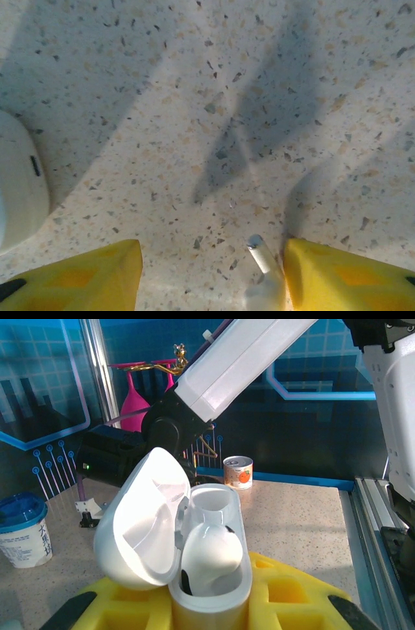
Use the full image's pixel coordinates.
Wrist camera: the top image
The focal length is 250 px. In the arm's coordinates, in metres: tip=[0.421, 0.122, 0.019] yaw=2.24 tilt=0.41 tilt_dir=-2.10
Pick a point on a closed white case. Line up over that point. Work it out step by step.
Closed white case: pixel (19, 187)
Where the gripper would land: (214, 246)
Error right in the image ≈ -0.068 m
Error up in the image ≈ 0.025 m
Image right, in the arm's axes = (cos(yaw), sin(yaw)) = (cos(2.24), sin(2.24)) = (-0.620, 0.784)
Image up, in the arm's axes = (-sin(yaw), cos(yaw)) = (-0.784, -0.620)
Move = error right × image right + error up × image up = -0.068 × (-0.620, 0.784) + 0.025 × (-0.784, -0.620) = (0.023, -0.069) m
Goal = tip + move = (0.421, 0.122) + (0.023, -0.069) = (0.444, 0.053) m
Distance to move = √(0.023² + (-0.069)²) = 0.073 m
Lined up before moving (within 0.02 m)? 0.073 ≥ 0.02, so no
